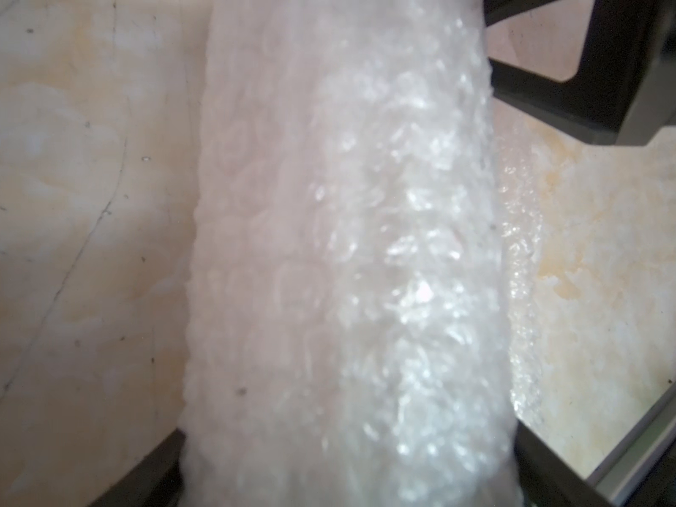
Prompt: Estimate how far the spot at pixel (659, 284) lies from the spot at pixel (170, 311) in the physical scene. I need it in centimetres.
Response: About 35.9 cm

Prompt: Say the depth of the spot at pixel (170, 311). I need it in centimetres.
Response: About 10.7 cm

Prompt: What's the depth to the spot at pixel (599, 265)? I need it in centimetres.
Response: About 20.3 cm

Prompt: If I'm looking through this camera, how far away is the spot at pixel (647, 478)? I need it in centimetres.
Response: About 19.2 cm

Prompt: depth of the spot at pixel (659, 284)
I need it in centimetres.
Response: About 23.2 cm

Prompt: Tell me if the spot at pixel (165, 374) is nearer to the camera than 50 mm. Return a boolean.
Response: False

